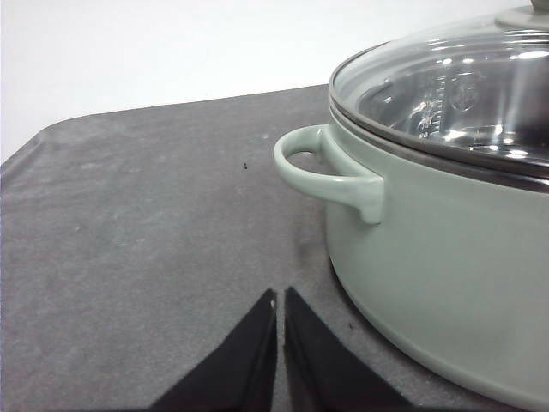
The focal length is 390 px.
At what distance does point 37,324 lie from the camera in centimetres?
29.3

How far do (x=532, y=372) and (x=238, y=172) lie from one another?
359 millimetres

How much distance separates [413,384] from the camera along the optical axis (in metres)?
0.222

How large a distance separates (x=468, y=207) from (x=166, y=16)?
2.119ft

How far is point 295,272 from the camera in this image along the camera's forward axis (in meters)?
0.311

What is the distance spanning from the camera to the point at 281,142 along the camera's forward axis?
214 mm

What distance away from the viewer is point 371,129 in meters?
0.174

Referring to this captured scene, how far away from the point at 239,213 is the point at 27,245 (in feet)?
0.686

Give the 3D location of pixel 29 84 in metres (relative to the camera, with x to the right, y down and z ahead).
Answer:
(-0.449, -0.212, 0.686)

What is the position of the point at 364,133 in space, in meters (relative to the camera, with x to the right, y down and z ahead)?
(0.036, -0.033, 0.177)

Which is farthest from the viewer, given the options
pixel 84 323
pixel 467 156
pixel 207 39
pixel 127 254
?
pixel 207 39

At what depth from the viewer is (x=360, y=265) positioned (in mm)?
215

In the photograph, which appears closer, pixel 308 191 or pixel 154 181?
pixel 308 191

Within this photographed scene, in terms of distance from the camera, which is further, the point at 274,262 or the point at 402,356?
the point at 274,262

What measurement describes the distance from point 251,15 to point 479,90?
46.1cm

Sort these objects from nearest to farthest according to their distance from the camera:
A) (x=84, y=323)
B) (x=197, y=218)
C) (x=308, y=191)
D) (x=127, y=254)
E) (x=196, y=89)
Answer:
(x=308, y=191) < (x=84, y=323) < (x=127, y=254) < (x=197, y=218) < (x=196, y=89)

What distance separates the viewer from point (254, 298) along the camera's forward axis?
292 mm

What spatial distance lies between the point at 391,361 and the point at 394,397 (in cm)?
18.0

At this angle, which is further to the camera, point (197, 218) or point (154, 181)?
point (154, 181)

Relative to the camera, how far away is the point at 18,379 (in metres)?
0.253

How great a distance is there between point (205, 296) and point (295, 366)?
0.213 m

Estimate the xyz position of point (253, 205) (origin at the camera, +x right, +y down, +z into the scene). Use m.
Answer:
(-0.033, 0.000, 0.400)

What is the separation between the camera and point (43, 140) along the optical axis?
641mm
